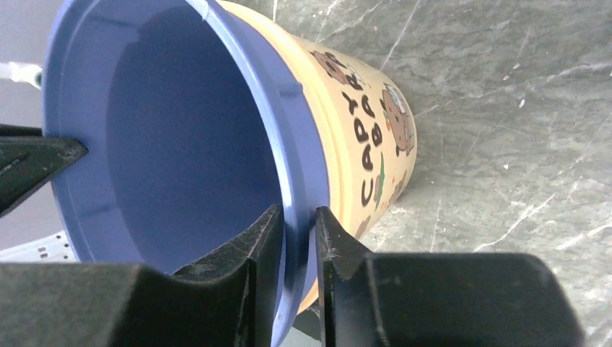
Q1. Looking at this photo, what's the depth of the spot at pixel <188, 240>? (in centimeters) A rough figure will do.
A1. Looks like 29 cm.

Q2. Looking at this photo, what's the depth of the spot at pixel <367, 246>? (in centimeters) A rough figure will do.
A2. Looks like 44 cm.

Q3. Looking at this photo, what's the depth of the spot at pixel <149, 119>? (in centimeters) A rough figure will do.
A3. Looks like 28 cm.

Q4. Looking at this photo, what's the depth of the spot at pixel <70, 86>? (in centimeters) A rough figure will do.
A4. Looks like 23 cm.

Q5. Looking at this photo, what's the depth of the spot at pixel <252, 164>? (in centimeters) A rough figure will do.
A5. Looks like 34 cm.

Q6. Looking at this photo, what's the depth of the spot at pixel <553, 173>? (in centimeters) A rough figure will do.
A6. Looks like 32 cm.

